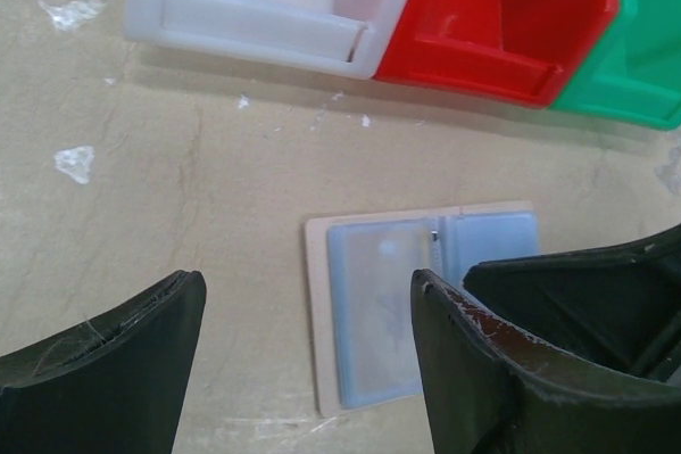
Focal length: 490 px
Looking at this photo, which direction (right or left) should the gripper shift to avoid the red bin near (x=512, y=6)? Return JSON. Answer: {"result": "left"}
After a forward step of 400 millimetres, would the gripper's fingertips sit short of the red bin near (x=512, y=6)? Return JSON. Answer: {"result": false}
